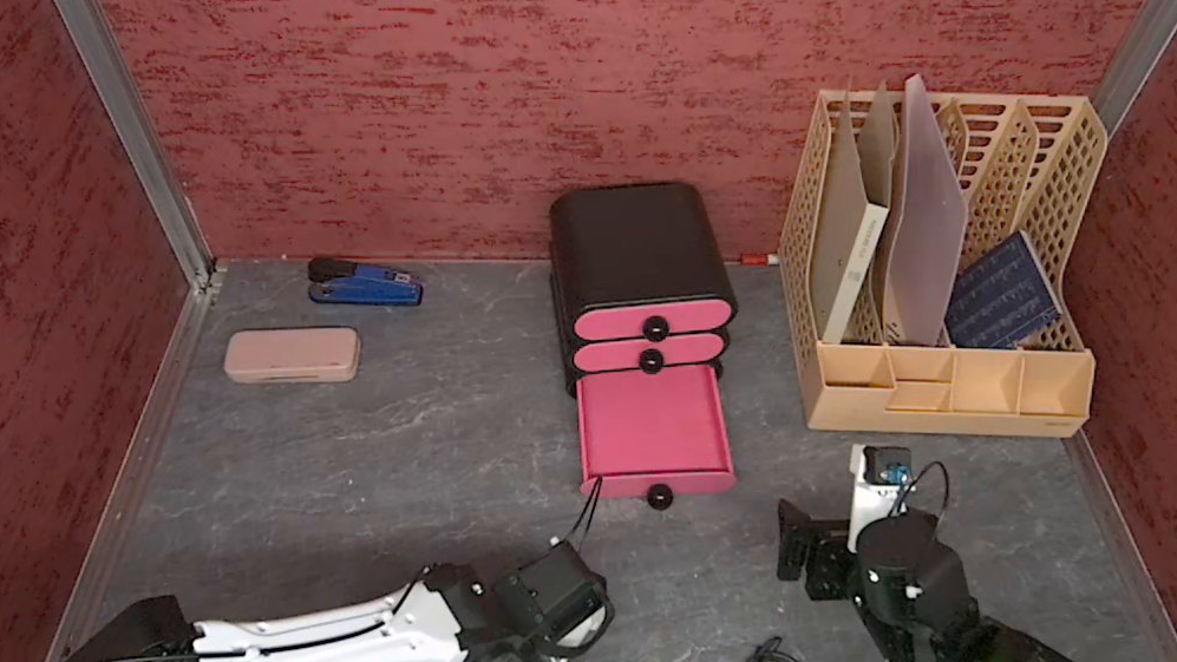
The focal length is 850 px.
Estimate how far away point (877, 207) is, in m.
0.872
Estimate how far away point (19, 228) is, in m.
0.866
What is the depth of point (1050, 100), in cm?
105.5
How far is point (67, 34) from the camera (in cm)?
95.3
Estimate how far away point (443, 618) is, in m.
0.586
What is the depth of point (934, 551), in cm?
60.5
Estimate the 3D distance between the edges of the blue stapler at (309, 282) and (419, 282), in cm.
15.3
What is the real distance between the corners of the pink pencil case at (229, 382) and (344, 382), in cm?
14.8
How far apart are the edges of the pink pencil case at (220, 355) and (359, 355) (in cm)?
18.0
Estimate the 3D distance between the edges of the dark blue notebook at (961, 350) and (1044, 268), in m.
0.132
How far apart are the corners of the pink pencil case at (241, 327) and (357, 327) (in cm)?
15.0
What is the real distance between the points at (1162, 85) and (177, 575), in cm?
124.1
